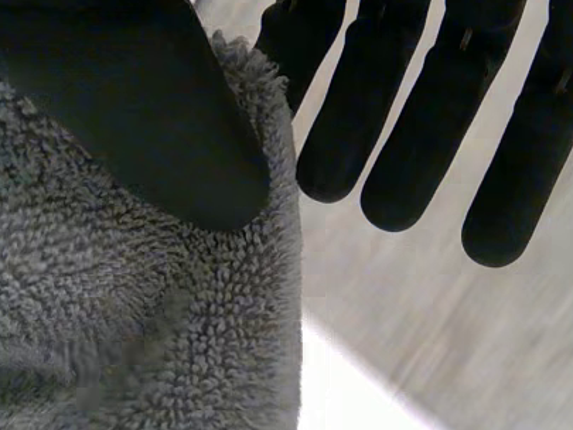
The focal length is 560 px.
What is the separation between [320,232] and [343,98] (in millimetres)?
563

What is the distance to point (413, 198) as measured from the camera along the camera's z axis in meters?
0.151

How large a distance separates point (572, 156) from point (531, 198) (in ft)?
1.553

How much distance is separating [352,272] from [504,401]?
0.226m

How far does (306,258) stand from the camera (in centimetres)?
72.2

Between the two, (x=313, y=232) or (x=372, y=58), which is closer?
(x=372, y=58)

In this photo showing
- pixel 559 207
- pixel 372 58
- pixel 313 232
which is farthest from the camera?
pixel 313 232

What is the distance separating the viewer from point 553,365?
53.3 cm

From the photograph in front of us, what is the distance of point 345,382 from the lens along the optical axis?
59.7cm

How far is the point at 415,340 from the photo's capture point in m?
0.622

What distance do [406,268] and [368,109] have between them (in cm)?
50.8

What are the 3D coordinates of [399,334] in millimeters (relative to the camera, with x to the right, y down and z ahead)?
(132, 139, 634)

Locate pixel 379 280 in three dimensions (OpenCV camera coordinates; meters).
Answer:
(0.111, 0.079, 0.656)

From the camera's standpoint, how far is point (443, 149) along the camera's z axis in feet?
0.491

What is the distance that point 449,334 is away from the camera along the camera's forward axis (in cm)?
59.9

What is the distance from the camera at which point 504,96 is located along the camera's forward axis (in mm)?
592

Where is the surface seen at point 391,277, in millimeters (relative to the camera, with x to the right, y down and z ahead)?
(123, 74, 647)

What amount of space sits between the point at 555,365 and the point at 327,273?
0.283 metres

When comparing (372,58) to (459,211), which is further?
(459,211)

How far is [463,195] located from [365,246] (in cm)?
13.2

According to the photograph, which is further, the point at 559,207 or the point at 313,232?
the point at 313,232

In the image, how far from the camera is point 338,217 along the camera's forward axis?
2.286ft

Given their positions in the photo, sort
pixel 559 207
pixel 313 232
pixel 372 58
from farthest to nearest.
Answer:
pixel 313 232, pixel 559 207, pixel 372 58
